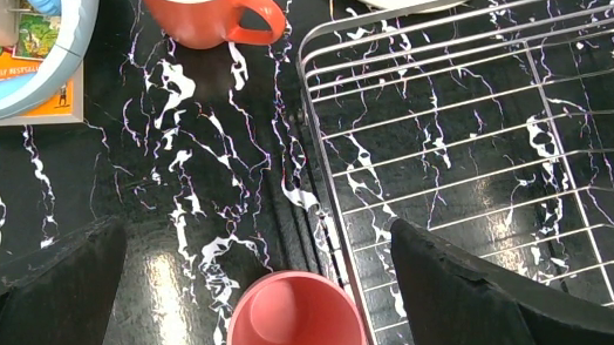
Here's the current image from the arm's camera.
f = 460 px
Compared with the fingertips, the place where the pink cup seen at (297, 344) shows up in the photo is lower.
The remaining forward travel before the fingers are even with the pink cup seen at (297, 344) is 36 mm.
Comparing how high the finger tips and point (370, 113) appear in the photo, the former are lower.
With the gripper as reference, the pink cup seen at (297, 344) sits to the right.
